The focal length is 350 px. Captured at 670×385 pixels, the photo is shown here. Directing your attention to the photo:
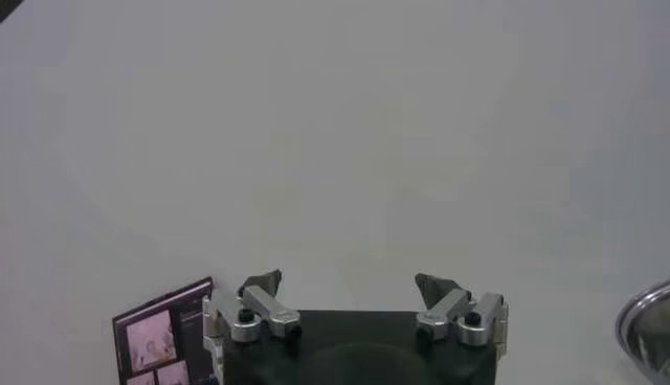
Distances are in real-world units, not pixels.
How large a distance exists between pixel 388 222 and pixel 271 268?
0.29 meters

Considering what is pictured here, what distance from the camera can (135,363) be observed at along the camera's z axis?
0.88 meters

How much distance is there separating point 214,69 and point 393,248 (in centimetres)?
59.3

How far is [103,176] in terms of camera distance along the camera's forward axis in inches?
37.45

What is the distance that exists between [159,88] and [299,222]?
513mm

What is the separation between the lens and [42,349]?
1.03 meters

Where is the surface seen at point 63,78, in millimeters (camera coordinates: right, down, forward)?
(-785, -330, 978)

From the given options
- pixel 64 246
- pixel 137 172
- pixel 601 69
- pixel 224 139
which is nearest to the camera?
pixel 601 69

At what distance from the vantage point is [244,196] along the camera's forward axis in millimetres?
813

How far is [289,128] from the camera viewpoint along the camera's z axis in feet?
2.52

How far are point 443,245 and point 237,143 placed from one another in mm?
515

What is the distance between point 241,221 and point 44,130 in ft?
2.35

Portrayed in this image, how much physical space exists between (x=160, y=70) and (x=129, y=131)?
0.611 feet

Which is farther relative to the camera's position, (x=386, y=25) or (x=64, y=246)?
(x=64, y=246)

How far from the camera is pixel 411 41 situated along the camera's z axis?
67.3 cm

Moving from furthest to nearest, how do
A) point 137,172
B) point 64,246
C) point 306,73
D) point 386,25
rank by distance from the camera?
point 64,246 > point 137,172 > point 306,73 > point 386,25

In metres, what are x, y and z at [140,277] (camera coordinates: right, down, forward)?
(-0.526, 0.224, 0.918)

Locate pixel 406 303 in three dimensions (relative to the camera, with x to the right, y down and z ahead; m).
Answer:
(0.141, 0.221, 0.693)

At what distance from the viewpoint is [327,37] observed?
0.73 meters

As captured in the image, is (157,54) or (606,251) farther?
(157,54)

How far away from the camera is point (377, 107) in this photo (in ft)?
2.30

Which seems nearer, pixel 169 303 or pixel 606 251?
pixel 606 251

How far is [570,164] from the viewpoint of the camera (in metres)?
0.59
